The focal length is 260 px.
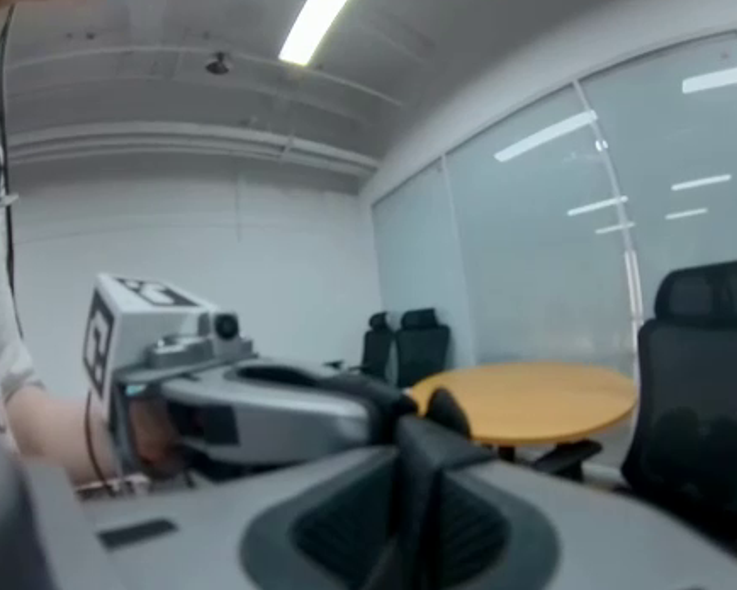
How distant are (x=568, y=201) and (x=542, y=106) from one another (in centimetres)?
64.7

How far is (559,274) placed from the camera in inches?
46.49

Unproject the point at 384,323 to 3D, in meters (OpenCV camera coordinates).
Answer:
(0.150, 0.272, 2.424)

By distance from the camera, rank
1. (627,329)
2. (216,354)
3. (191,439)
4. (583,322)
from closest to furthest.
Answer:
(191,439) → (216,354) → (627,329) → (583,322)

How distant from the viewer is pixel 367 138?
2733mm

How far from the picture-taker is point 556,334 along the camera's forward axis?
119.5cm

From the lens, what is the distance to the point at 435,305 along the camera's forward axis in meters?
1.987

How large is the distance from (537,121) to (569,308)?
3.743 feet

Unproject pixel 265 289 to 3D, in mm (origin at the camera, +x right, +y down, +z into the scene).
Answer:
(-907, -55, 2237)

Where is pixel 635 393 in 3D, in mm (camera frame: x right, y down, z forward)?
(883, 308, 545)

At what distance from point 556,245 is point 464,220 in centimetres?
68.0

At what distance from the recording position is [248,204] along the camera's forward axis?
2.297 meters

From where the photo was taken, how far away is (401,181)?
7.396ft

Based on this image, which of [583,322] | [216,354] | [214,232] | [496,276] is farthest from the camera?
[214,232]

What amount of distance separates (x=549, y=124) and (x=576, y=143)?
0.218 meters

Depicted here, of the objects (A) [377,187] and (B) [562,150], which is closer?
(B) [562,150]

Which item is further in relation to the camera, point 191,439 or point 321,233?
point 321,233

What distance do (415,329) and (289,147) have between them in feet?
6.042

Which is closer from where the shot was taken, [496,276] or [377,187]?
[496,276]

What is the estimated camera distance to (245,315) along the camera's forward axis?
213.1cm

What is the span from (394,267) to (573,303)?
1560mm

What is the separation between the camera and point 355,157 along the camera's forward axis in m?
2.399

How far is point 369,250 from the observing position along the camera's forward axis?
8.893 ft
